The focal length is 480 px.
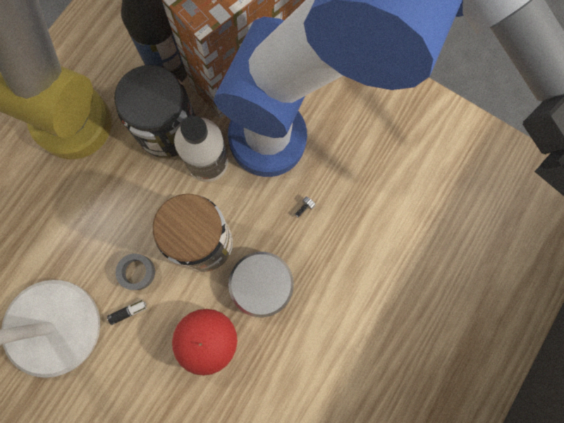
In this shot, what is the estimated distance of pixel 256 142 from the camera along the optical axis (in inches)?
24.07

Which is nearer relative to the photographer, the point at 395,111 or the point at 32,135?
the point at 32,135

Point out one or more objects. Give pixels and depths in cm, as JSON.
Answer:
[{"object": "jar", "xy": [152, 108], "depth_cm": 57.3}, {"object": "battery", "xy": [127, 311], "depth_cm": 62.5}]

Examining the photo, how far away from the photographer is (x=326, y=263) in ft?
2.17

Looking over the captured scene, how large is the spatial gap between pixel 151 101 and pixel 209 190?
0.500 ft

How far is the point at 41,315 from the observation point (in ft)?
2.02

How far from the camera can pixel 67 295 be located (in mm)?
622

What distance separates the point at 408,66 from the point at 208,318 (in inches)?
15.70

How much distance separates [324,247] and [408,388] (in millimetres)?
216

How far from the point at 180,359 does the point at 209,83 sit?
337 mm

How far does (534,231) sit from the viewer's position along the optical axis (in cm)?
67.9

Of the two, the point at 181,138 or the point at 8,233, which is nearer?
the point at 181,138

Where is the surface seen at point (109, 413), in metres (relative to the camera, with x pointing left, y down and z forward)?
(0.222, 0.260, 0.614)

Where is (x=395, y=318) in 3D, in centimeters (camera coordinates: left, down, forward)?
(-15.5, 14.5, 65.0)

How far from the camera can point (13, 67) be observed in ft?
1.64

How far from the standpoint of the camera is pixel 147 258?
0.64 metres

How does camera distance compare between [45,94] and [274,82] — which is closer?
[274,82]

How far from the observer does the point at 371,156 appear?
0.69 metres
